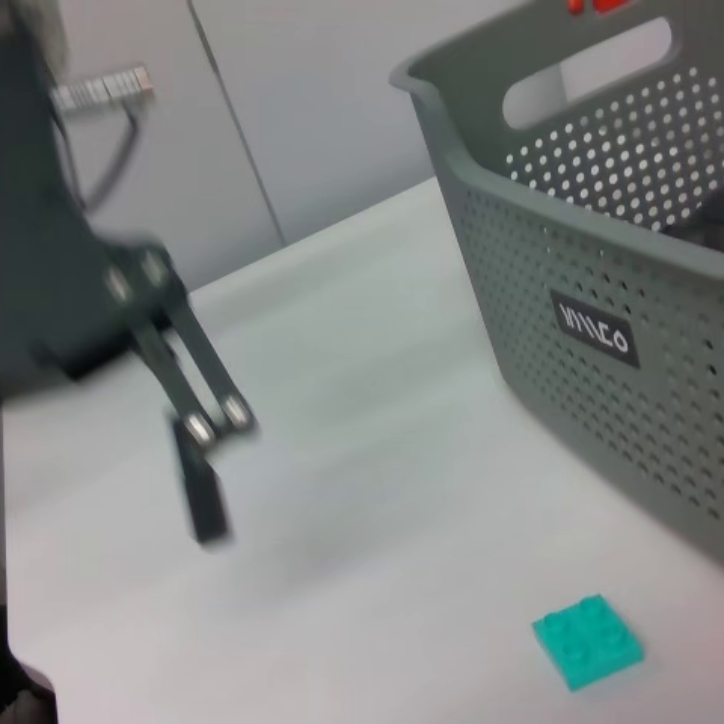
Is the teal block at <585, 641> too wide to go between the gripper's fingers at their full opening of 2 centimeters?
A: No
B: Yes
Answer: B
If the robot picked up the black label, which way would it have to carry it in the image to reach the teal block at <585, 641>, down or up?
A: up
B: down
Answer: B
Which horizontal direction should the black label be moved so that it is in the centre of the image, not off to one side?
A: left
B: right
Answer: A
Which horizontal direction should the teal block at <585, 641> be moved so that it is in the centre of the image, not off to one side?
A: left
B: right
Answer: A
